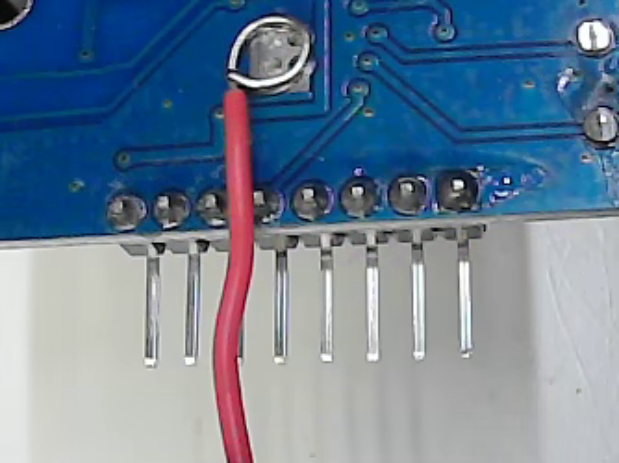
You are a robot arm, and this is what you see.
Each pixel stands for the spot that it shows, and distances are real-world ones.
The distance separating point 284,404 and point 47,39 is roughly 8.6 centimetres.
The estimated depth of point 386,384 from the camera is 21.1 centimetres.
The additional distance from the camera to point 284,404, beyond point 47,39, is 6.2 centimetres.
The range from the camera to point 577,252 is 21.1 centimetres.
